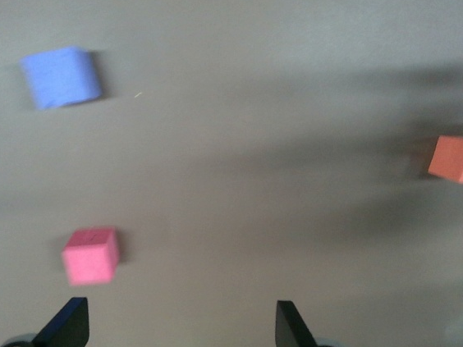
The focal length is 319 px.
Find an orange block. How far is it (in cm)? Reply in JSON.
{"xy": [448, 158], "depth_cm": 47.8}
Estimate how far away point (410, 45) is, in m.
0.437
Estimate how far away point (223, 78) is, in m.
0.432
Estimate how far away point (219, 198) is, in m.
0.497
